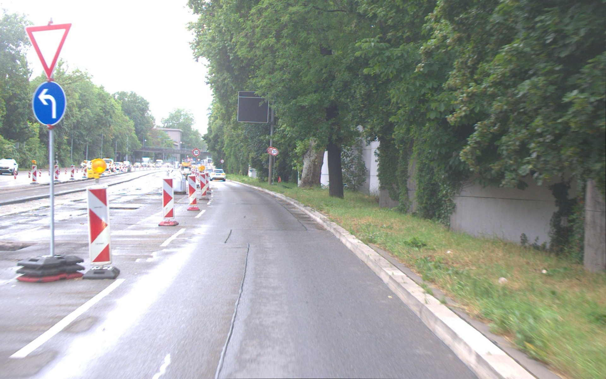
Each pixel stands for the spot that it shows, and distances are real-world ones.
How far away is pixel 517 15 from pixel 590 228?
6618 mm

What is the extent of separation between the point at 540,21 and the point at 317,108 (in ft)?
117

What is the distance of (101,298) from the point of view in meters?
12.7

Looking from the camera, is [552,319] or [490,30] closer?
[552,319]

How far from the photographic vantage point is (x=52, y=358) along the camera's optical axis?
28.4 ft

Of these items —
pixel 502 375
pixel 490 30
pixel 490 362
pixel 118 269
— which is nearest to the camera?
pixel 502 375

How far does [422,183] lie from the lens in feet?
127

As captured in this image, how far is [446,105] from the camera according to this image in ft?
71.5

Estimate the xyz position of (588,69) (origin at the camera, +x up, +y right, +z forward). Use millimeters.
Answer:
(1392, 3489, 13116)

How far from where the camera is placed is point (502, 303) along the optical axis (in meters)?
10.7

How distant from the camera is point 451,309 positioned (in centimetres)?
1093

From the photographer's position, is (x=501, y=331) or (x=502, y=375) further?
(x=501, y=331)

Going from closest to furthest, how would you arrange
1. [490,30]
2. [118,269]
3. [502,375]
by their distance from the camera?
[502,375] < [118,269] < [490,30]

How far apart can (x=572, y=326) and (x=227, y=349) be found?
2.97 meters

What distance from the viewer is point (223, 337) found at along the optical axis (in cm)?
988

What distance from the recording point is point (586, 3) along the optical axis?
1272 cm

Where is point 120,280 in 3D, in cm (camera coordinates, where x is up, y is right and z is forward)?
(-130, -249, 1491)

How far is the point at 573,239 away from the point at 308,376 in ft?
55.5

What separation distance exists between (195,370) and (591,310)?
4.46 m

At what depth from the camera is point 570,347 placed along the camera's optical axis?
8.02 m

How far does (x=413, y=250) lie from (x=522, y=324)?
29.6 feet

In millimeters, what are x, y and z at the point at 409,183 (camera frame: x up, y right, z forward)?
(98, 4334, 43237)

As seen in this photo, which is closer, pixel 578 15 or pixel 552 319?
pixel 552 319
